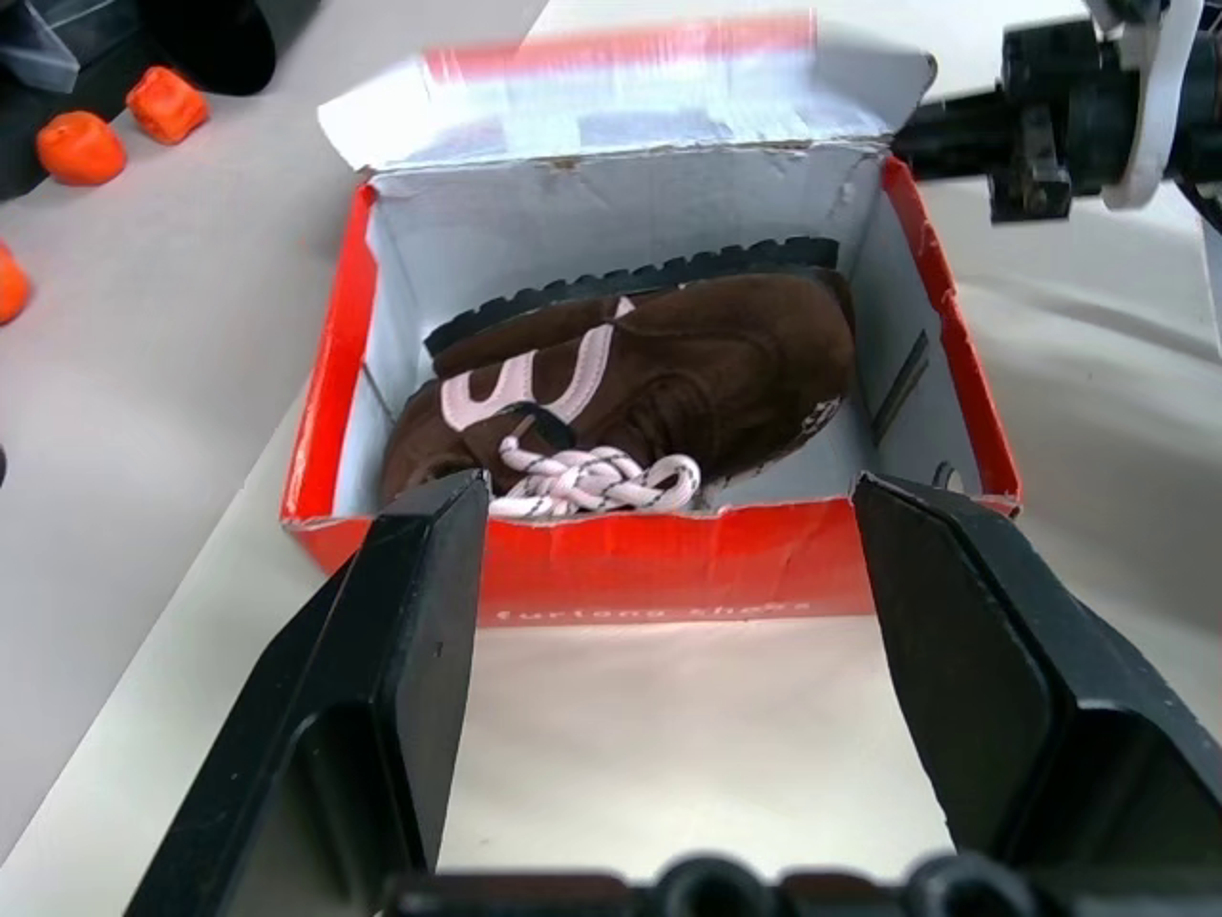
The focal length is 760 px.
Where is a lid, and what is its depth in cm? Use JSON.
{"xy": [787, 81], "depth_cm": 25.2}
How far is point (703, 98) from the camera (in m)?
0.26
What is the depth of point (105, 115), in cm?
38.0
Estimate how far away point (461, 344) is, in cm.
25.2
